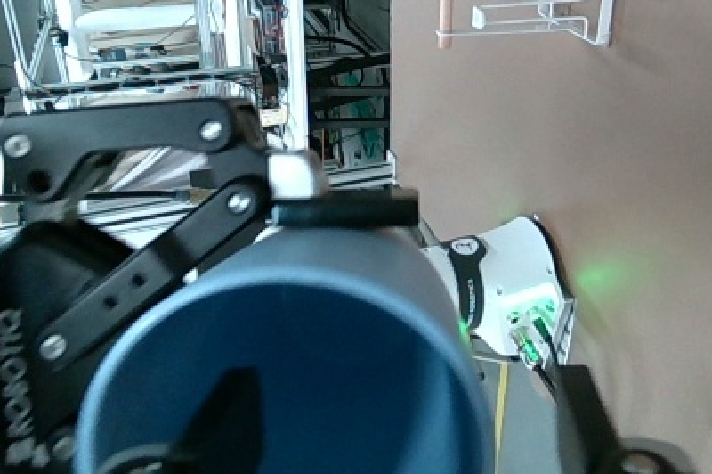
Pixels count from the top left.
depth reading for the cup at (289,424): 178 mm.
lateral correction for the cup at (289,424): Left.
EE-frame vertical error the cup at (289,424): Down by 16 mm.
